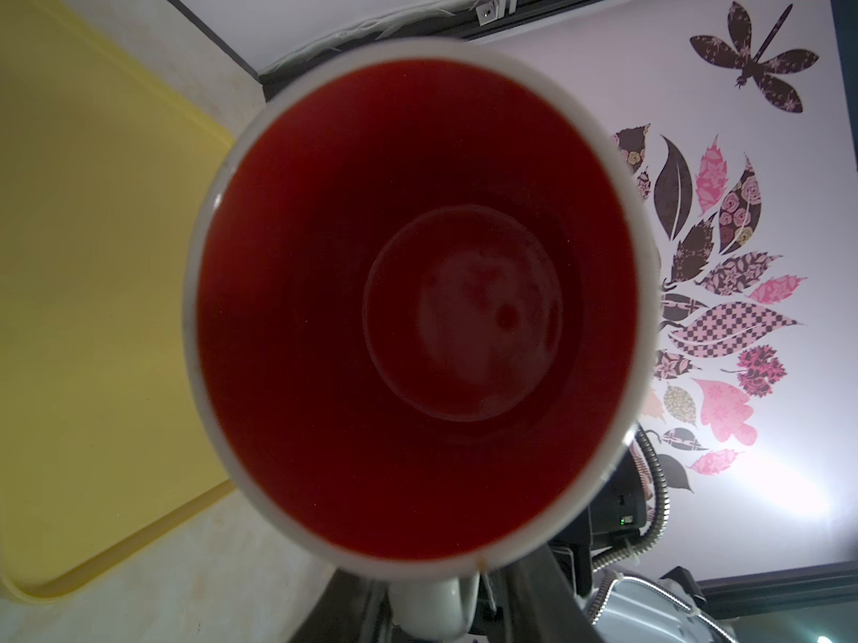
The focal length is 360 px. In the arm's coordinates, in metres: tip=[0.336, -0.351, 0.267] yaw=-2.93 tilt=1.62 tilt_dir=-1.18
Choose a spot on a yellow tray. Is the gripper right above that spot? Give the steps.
Yellow tray: pixel (77, 279)
Going straight down, the gripper lands: left of the image
Error right in the image ≈ -0.087 m, after correcting for the viewing angle (in raw pixels, the point is right of the landing spot)
Error up in the image ≈ 0.173 m
Image right, in the arm's axes = (cos(yaw), sin(yaw)) = (cos(-2.93), sin(-2.93)) = (-0.978, -0.210)
Image up, in the arm's axes = (-sin(yaw), cos(yaw)) = (0.210, -0.978)
Move = error right · image right + error up · image up = -0.087 · (-0.978, -0.210) + 0.173 · (0.210, -0.978) = (0.121, -0.151) m
Goal = tip + move = (0.336, -0.351) + (0.121, -0.151) = (0.457, -0.502) m
Length of the move = √(0.121² + (-0.151)²) = 0.193 m
Lined up (within 0.02 m)? 0.193 ≥ 0.02, so no
